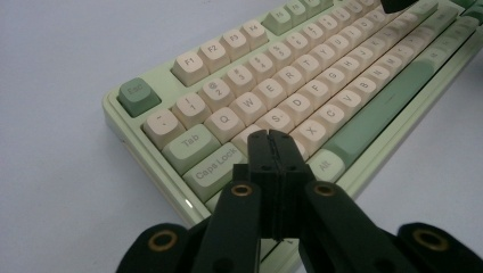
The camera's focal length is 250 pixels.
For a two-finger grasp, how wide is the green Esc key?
From the image, the width of the green Esc key is estimated at 0.7 inches.
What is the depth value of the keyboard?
Relative to the camera, the keyboard sits at a depth of 6.7 inches.
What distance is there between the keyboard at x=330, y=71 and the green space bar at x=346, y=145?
The keyboard at x=330, y=71 and the green space bar at x=346, y=145 are 2.3 inches apart.
